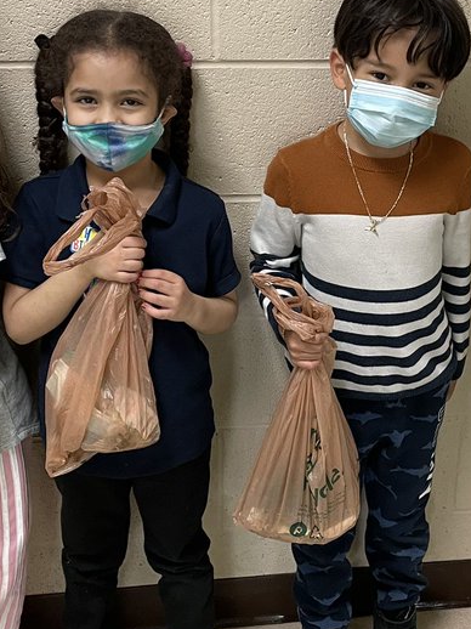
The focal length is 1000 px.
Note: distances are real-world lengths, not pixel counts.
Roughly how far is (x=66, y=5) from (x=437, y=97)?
0.61 meters

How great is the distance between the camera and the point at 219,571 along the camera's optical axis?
212cm

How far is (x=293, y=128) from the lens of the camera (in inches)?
67.9

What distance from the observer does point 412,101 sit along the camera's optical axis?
1495 mm

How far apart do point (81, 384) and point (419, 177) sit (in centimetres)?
64

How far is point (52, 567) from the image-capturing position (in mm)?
2067

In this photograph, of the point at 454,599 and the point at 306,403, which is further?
the point at 454,599

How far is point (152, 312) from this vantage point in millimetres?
1577

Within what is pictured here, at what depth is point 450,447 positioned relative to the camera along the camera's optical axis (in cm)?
202

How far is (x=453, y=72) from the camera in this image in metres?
1.52

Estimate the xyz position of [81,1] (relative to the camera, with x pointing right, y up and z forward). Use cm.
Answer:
(-25, 50, 162)

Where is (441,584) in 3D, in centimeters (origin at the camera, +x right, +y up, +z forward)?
(45, -58, 216)

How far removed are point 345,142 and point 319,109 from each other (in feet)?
0.34

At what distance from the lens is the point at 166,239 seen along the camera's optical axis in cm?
161

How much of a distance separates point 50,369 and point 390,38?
74cm

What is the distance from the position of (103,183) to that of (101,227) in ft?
0.35

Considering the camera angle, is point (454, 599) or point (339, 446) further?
point (454, 599)

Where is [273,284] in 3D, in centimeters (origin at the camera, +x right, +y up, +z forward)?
(6, 5, 164)

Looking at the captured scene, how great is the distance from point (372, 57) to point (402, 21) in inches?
2.9

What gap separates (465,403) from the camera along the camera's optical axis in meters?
1.99
